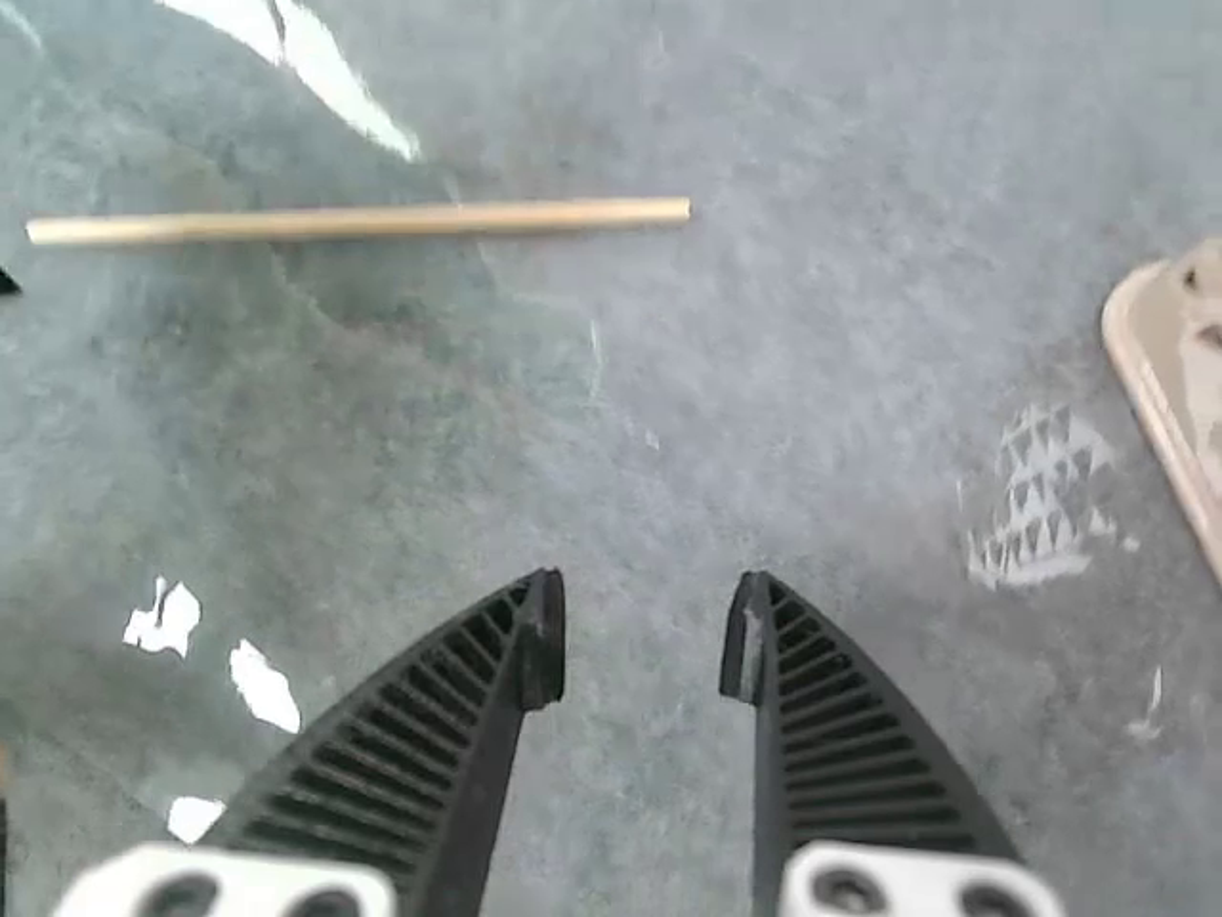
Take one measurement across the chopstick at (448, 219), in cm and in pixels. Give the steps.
Physical size ≈ 19.9 cm
Endpoints: (27, 233), (690, 211)
Size in the image = sqrt((690 - 27)^2 + (233 - 211)^2) = 663 px
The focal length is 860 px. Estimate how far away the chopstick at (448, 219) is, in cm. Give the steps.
Depth = focal length * physical size / size in the image = 860 * 19.9 / 663 = 25.8 cm
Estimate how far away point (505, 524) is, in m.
0.241
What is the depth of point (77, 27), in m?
0.272
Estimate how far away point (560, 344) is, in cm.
25.2
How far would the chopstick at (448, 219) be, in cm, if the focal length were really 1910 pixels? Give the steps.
Depth = focal length * physical size / size in the image = 1910 * 19.9 / 663 = 57.3 cm
